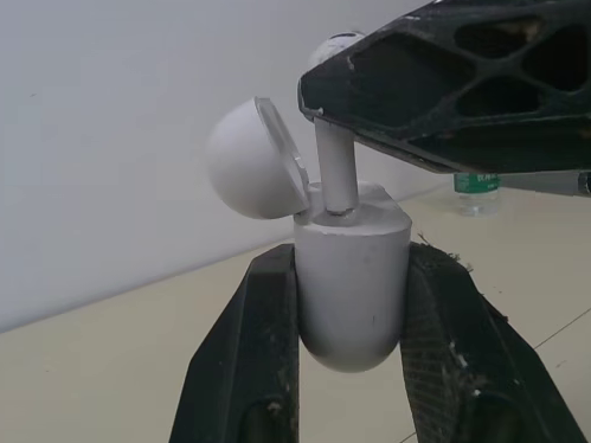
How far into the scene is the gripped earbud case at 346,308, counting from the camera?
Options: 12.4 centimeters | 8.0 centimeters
8.0 centimeters

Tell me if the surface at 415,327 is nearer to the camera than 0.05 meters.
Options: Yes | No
No

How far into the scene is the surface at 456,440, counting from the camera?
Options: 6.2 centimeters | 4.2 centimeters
6.2 centimeters

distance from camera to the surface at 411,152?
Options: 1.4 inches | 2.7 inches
2.7 inches

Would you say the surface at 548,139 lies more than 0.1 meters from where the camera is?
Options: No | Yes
No

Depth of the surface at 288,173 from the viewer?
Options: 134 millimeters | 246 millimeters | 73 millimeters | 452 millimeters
73 millimeters

